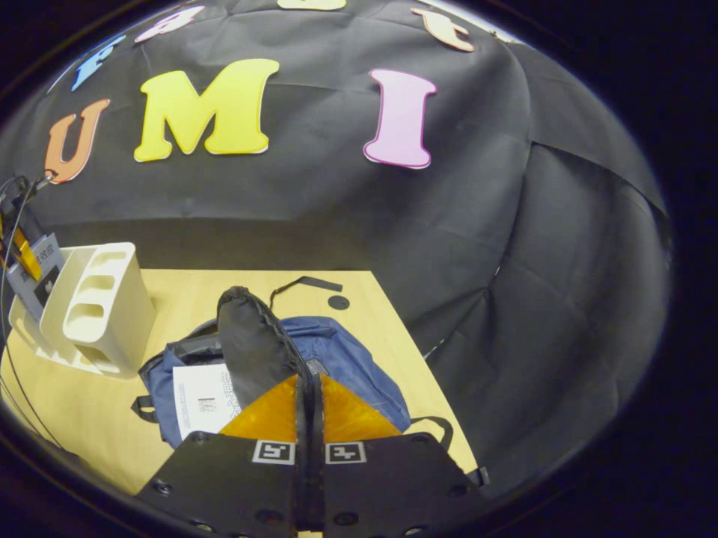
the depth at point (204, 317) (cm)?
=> 47.0
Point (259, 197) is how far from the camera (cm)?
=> 52.2
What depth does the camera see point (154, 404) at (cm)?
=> 23.1
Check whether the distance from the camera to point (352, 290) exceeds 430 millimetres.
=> Yep.
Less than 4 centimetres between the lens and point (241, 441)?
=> Nope.
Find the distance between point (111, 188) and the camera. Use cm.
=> 36.6
